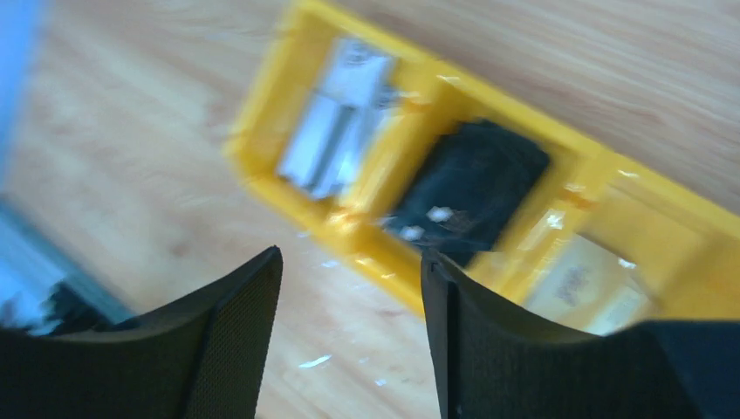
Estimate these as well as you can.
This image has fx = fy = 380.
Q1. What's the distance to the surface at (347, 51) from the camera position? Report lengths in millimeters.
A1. Somewhere near 328 millimeters.

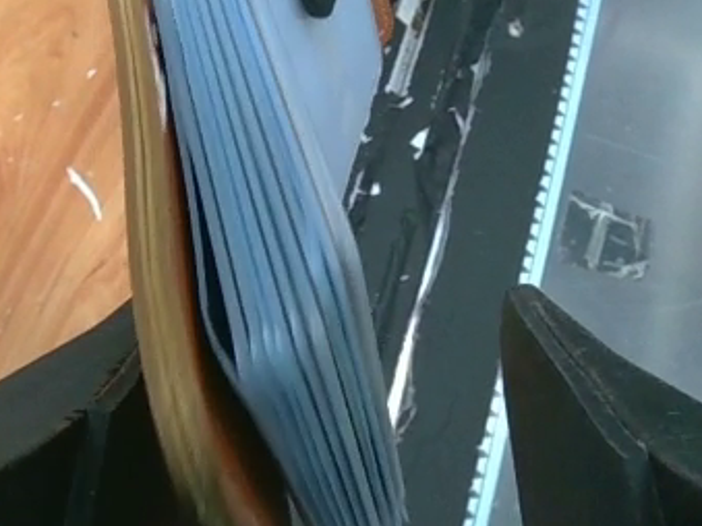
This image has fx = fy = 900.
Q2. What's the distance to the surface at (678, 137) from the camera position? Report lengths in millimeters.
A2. Somewhere near 572 millimeters.

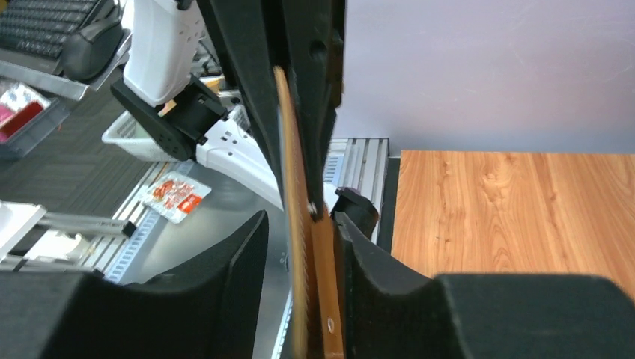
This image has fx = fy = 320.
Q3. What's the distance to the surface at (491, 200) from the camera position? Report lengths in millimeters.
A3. Somewhere near 557 millimeters.

